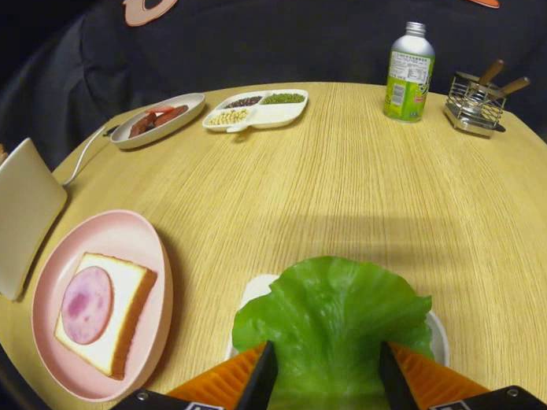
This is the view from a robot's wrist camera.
distance camera the table at pixel 369,187
Use a full sentence.
Answer:
The table at pixel 369,187 has a depth from the camera of 242 mm.
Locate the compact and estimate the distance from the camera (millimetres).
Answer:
I can't spot any compact.
The bottle is how far from the camera? Use a full sentence.
Answer:
The z-distance from the camera to the bottle is 265 mm.
